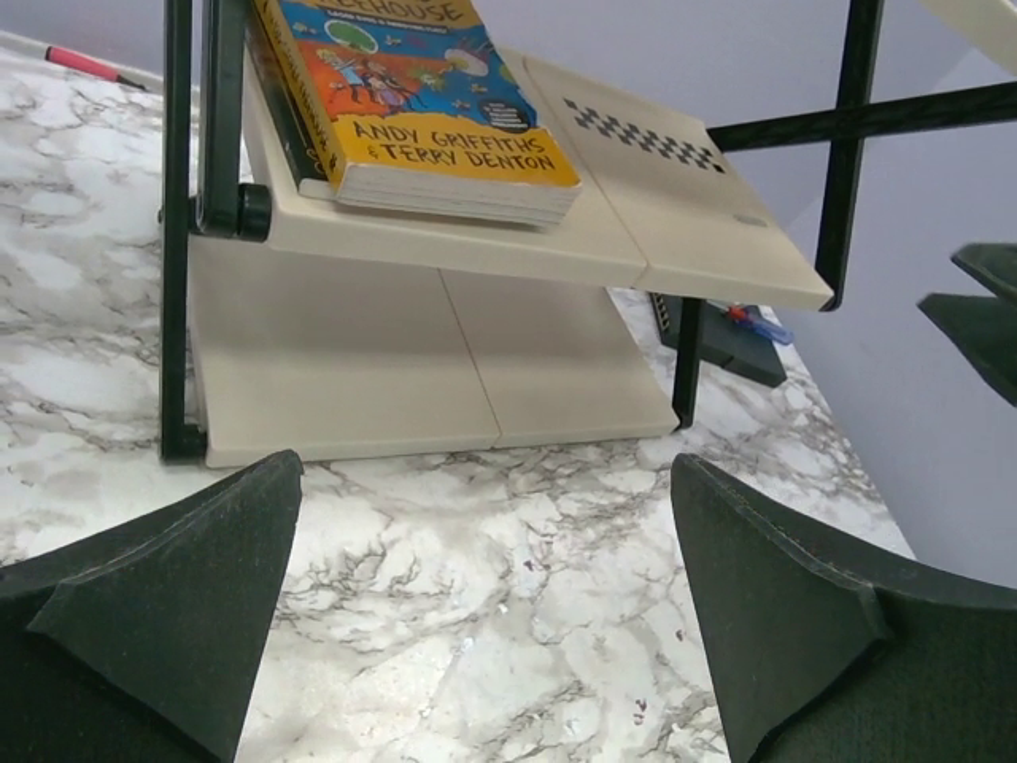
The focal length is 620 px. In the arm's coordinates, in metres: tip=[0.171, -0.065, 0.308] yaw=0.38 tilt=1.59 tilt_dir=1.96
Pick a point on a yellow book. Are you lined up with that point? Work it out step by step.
Yellow book: at (415, 110)
Spot straight below the gripper: (257, 731)
Error right in the image ≈ -0.029 m, after correcting for the viewing angle (in raw pixels, the point is right of the landing spot)
Error up in the image ≈ 0.222 m
Image right, in the arm's axes = (cos(yaw), sin(yaw)) = (cos(0.38), sin(0.38)) = (0.929, 0.371)
Image up, in the arm's axes = (-sin(yaw), cos(yaw)) = (-0.371, 0.929)
Move = error right × image right + error up × image up = -0.029 × (0.929, 0.371) + 0.222 × (-0.371, 0.929) = (-0.109, 0.195) m
Goal = tip + move = (0.171, -0.065) + (-0.109, 0.195) = (0.062, 0.130) m
Length of the move = √((-0.109)² + 0.195²) = 0.223 m
Lined up (within 0.02 m)? 0.223 ≥ 0.02, so no
